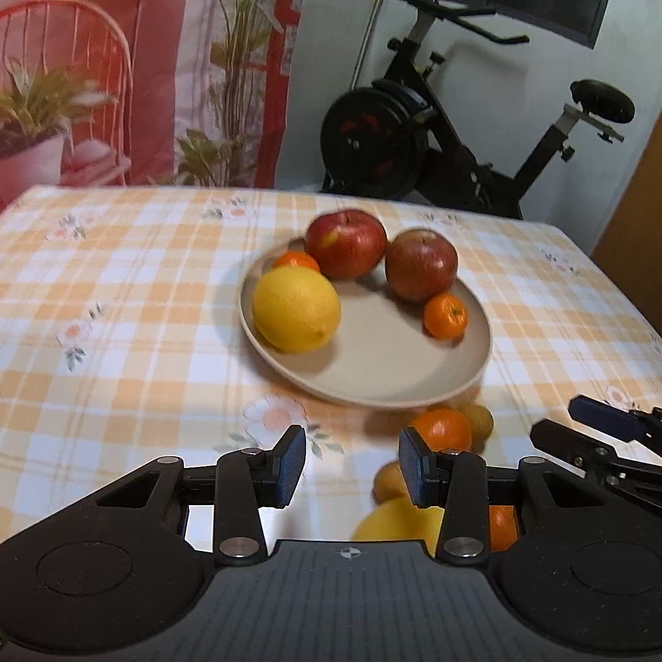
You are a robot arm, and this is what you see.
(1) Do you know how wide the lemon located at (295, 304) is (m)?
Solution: 0.056 meters
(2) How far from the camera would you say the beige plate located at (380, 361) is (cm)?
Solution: 27.4 centimeters
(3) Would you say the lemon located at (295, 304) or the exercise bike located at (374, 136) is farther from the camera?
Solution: the exercise bike
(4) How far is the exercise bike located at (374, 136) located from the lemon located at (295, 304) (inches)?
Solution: 48.7 inches
